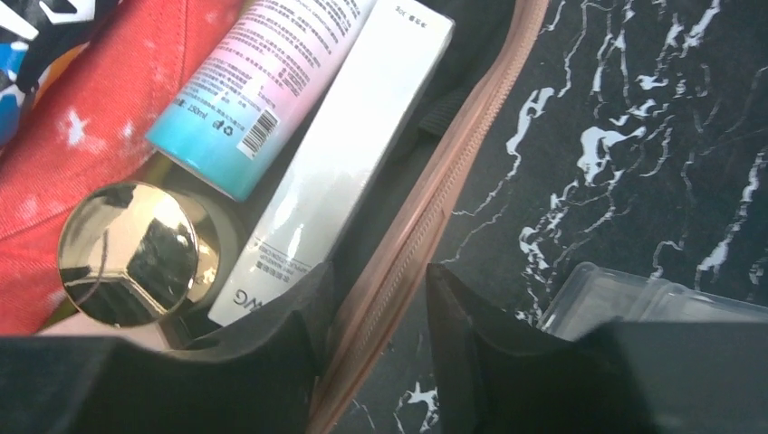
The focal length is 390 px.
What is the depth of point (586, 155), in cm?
26.4
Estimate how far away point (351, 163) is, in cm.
16.7
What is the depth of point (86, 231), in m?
0.143
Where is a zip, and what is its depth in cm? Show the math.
Location: (379, 297)
Opposite edges: (404, 203), (444, 226)
Size in pixels = √((444 − 404)² + (226 − 203)²) = 46 px
Real size ≈ 1.8 cm
Distance from the camera = focal length × real size ÷ size in pixels = 390 × 1.8 ÷ 46 = 15.3 cm
